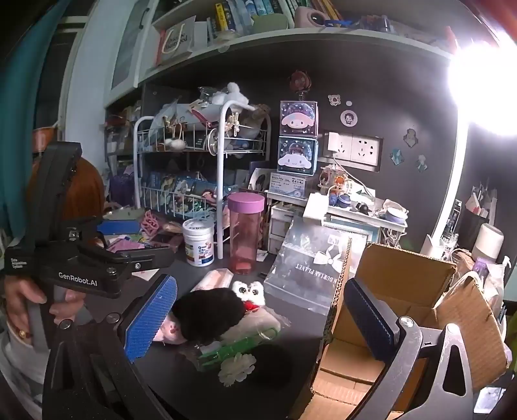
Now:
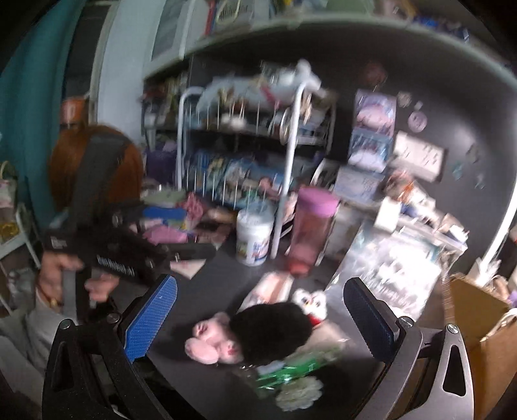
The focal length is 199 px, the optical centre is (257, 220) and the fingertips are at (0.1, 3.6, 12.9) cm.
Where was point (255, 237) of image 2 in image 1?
[199, 241]
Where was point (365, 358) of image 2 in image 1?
[308, 338]
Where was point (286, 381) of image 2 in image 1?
[224, 358]
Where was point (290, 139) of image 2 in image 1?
[218, 153]
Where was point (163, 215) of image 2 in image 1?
[119, 228]
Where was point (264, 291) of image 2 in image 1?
[206, 286]
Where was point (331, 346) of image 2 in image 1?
[267, 327]
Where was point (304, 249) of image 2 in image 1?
[243, 247]
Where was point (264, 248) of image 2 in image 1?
[209, 251]
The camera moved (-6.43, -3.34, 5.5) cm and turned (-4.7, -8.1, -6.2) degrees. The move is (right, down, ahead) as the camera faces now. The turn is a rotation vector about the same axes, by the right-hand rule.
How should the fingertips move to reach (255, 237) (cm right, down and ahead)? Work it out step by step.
Match in image 1: (199, 241)
Lens distortion: too large to triangulate
Depth ≈ 36.9 cm
Right of the camera = (x − centre x) × depth ÷ focal length = (255 − 257) × 36.9 ÷ 199 = -0.4 cm
Down from the camera = (y − centre y) × depth ÷ focal length = (237 − 220) × 36.9 ÷ 199 = 3.2 cm
Offset = (right, down, depth) − fingertips = (-0.4, 3.2, 36.9) − (0.1, 3.6, 12.9) = (-0.5, -0.4, 24.0) cm
Is that point where the fingertips would close? no
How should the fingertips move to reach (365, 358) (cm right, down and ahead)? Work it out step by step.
Match in image 1: (308, 338)
Lens distortion: too large to triangulate
Depth ≈ 21.4 cm
Right of the camera ≈ 16.4 cm
Down from the camera ≈ 20.9 cm
Offset = (right, down, depth) − fingertips = (16.4, 20.9, 21.4) − (0.1, 3.6, 12.9) = (16.3, 17.3, 8.5) cm
Is that point where the fingertips would close? no
